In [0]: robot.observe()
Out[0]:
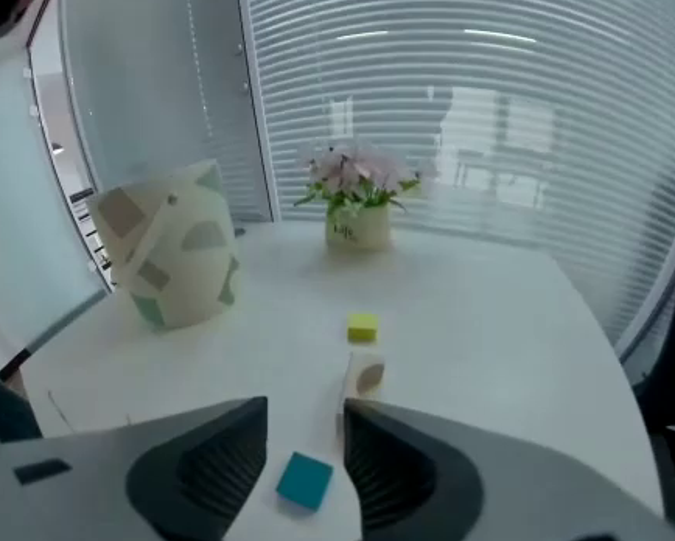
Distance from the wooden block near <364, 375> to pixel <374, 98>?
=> A string stretched from pixel <374, 98> to the wooden block near <364, 375> would measure 19.3 inches.
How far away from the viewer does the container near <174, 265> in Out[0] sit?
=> The camera sees the container near <174, 265> in Out[0] at a depth of 9.0 inches.
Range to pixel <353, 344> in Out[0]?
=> The range from the camera to pixel <353, 344> in Out[0] is 9.4 inches.
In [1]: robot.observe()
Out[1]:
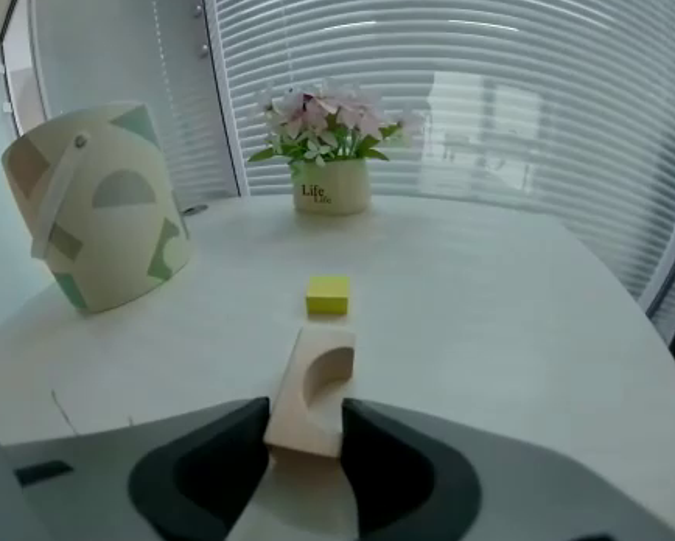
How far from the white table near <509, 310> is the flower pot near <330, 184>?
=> From the flower pot near <330, 184> to the white table near <509, 310> it is 10.3 inches.
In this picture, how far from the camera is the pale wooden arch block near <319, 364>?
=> The pale wooden arch block near <319, 364> appears at a camera distance of 4.6 inches.
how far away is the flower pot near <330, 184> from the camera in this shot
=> Measured from the camera, the flower pot near <330, 184> is 12.7 inches away.
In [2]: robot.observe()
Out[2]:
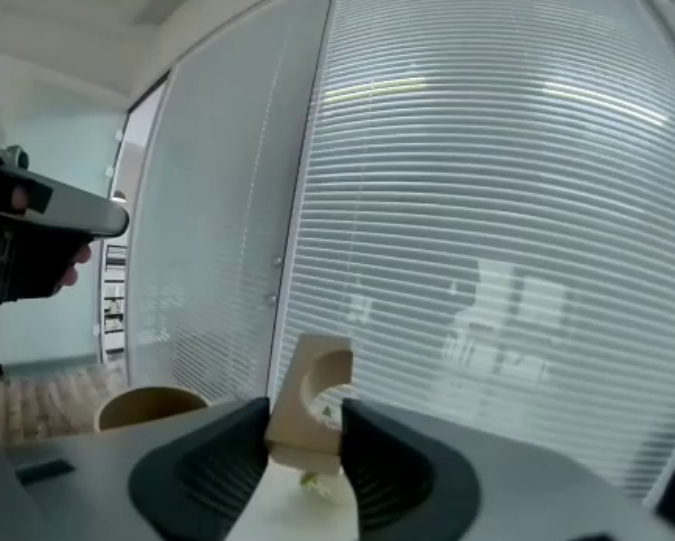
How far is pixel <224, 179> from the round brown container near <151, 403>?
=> Between pixel <224, 179> and the round brown container near <151, 403>, the distance is 26.3 inches.
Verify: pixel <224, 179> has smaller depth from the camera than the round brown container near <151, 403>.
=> nope
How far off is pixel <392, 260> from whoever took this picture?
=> In camera coordinates, pixel <392, 260> has a depth of 18.7 inches.
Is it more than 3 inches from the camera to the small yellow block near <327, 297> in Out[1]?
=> yep
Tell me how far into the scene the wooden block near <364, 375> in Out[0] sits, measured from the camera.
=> From the lens, the wooden block near <364, 375> in Out[0] is about 7.2 inches away.
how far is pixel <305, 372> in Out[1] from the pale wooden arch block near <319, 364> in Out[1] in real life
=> Straight-line distance, the pale wooden arch block near <319, 364> in Out[1] to pixel <305, 372> in Out[1]: 0.4 inches.
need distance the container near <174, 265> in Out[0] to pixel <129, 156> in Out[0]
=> The distance separating the container near <174, 265> in Out[0] and pixel <129, 156> in Out[0] is roughly 34.2 inches.
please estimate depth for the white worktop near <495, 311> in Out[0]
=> The range from the camera to the white worktop near <495, 311> in Out[0] is 10.5 inches.
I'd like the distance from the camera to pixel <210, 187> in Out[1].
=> Looking through the camera, pixel <210, 187> in Out[1] is about 21.0 inches away.
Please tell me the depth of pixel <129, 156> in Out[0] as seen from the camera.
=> From the lens, pixel <129, 156> in Out[0] is about 26.1 inches away.
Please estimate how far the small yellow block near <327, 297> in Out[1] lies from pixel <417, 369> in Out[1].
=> The vector from the small yellow block near <327, 297> in Out[1] to pixel <417, 369> in Out[1] has a length of 3.0 inches.
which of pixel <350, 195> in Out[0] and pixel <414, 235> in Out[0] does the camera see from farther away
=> Between pixel <350, 195> in Out[0] and pixel <414, 235> in Out[0], the more distant from the lens is pixel <414, 235> in Out[0].
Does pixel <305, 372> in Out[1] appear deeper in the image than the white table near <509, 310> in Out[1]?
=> nope
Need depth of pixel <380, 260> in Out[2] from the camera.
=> Looking through the camera, pixel <380, 260> in Out[2] is about 19.2 inches away.
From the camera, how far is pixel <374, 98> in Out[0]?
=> Pixel <374, 98> in Out[0] sits 16.3 inches from the camera.
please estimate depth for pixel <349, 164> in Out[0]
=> Measured from the camera, pixel <349, 164> in Out[0] is 13.1 inches away.
